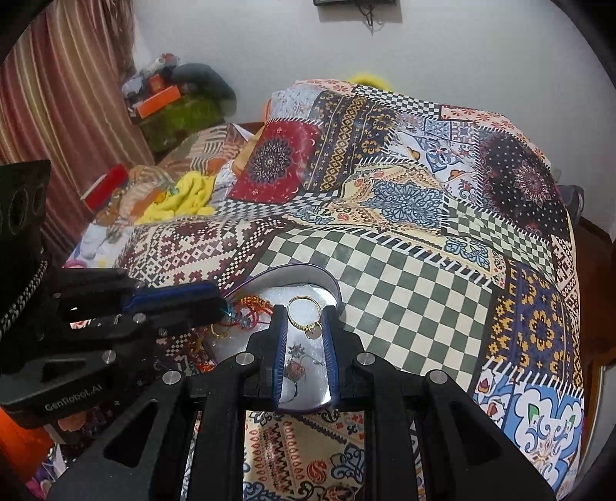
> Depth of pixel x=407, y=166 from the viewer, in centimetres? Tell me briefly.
From where the picture was taken, pixel x=407, y=166 is about 34.4cm away.
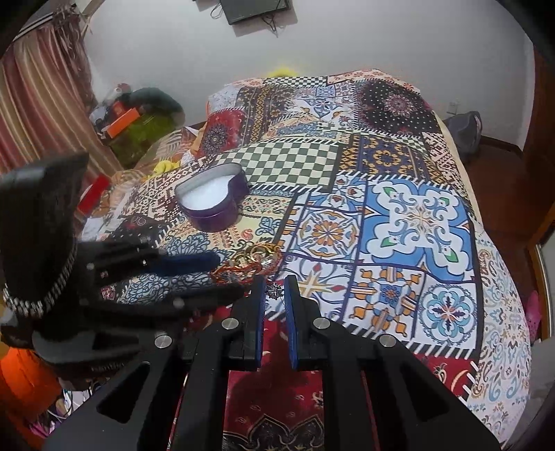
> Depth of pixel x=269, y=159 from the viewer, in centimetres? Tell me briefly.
From where the picture was taken, pixel x=269, y=159 is about 31.7cm away.
